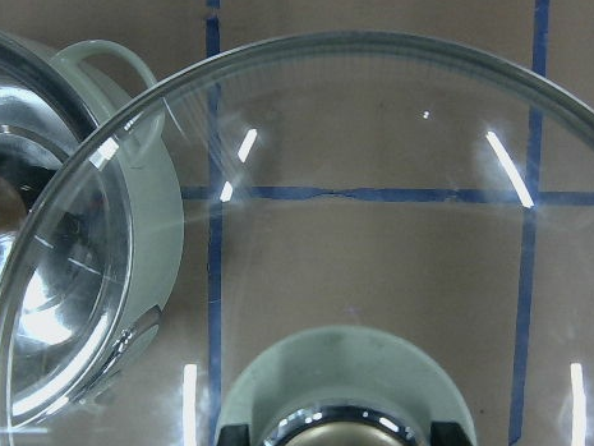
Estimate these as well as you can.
What distance is the spot at (x=424, y=412) from the camera at? Answer in cm. Digits only.
Answer: 15.2
In the actual world, the spot at (x=312, y=124) is how far from the spot at (x=424, y=412)? Answer in cm. Digits only.
Answer: 31.0
From the camera, how far is the spot at (x=475, y=201)? Answer in cm. Digits only.
Answer: 44.1
